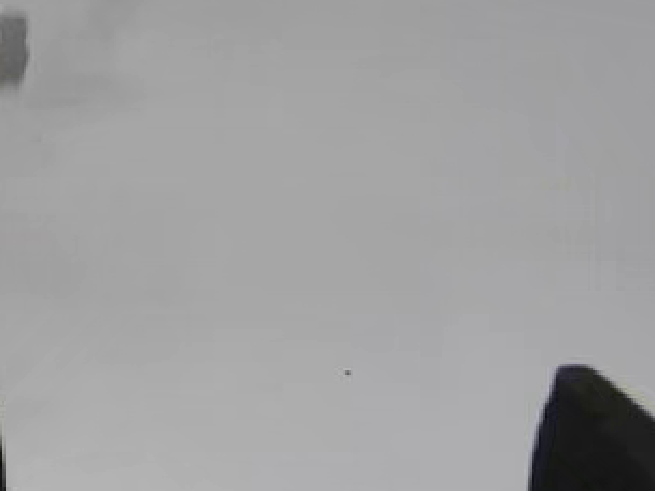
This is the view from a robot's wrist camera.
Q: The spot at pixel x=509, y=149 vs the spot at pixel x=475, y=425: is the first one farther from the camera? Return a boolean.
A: True
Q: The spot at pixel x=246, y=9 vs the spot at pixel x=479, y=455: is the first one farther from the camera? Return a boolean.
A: True
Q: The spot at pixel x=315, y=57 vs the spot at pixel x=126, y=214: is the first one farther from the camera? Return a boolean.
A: True
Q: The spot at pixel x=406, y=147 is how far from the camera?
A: 0.441 m
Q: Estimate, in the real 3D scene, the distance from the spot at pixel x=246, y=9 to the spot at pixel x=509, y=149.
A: 0.140 m
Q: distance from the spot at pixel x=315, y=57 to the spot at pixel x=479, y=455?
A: 0.200 m
